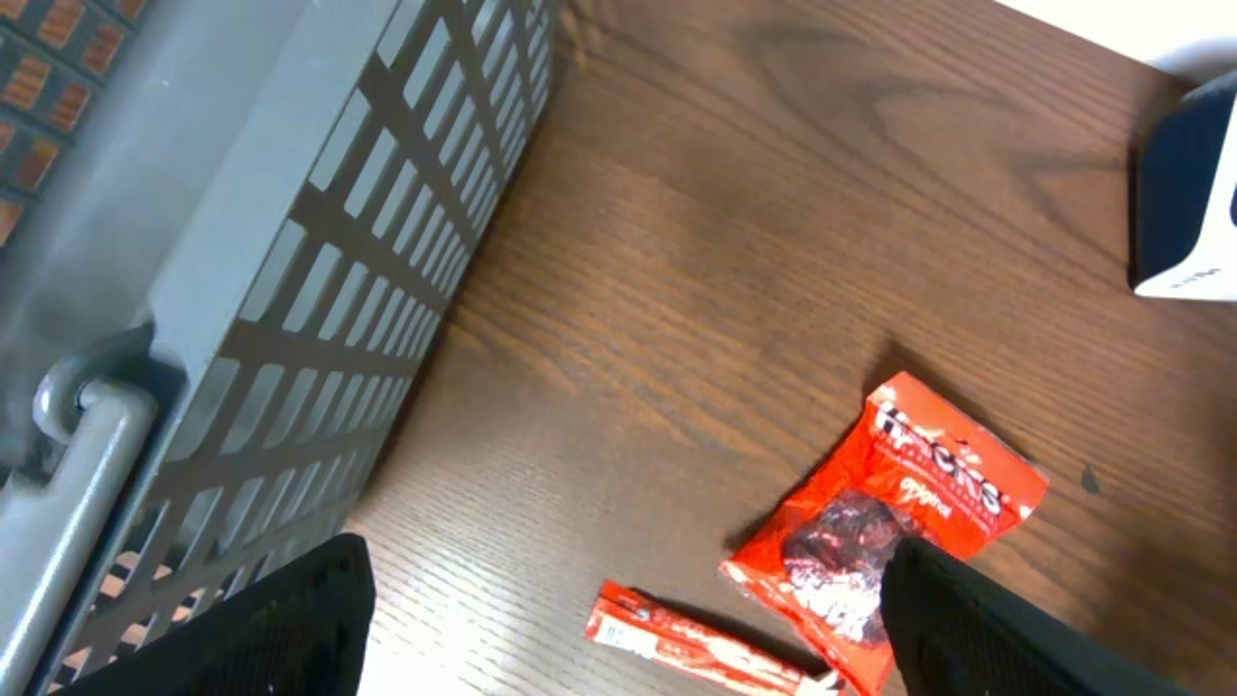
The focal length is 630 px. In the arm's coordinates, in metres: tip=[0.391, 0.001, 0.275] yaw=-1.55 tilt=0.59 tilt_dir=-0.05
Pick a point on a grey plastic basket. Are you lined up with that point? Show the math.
Grey plastic basket: at (302, 283)
Spot straight below the gripper: (597, 468)
Error right in the picture ≈ -0.080 m
Error up in the picture ≈ 0.060 m
Picture right, in the arm's axes = (cos(yaw), sin(yaw)) = (cos(-1.55), sin(-1.55)) = (0.021, -1.000)
Picture up, in the arm's axes = (-sin(yaw), cos(yaw)) = (1.000, 0.021)
Move = error right * picture right + error up * picture up = -0.080 * (0.021, -1.000) + 0.060 * (1.000, 0.021) = (0.058, 0.081) m
Target = tip + move = (0.391, 0.001) + (0.058, 0.081) = (0.449, 0.082) m
Length of the move = sqrt(0.058^2 + 0.081^2) = 0.100 m
Lined up (within 0.02 m)? 0.100 >= 0.02, so no
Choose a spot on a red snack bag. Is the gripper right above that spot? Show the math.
Red snack bag: at (920, 476)
Spot straight below the gripper: (597, 468)
Error right in the picture ≈ 0.179 m
Error up in the picture ≈ -0.002 m
Picture right, in the arm's axes = (cos(yaw), sin(yaw)) = (cos(-1.55), sin(-1.55)) = (0.021, -1.000)
Picture up, in the arm's axes = (-sin(yaw), cos(yaw)) = (1.000, 0.021)
Move = error right * picture right + error up * picture up = 0.179 * (0.021, -1.000) + (-0.002) * (1.000, 0.021) = (0.002, -0.179) m
Target = tip + move = (0.391, 0.001) + (0.002, -0.179) = (0.393, -0.178) m
Length of the move = sqrt(0.002^2 + (-0.179)^2) = 0.179 m
Lined up (within 0.02 m)? 0.179 >= 0.02, so no
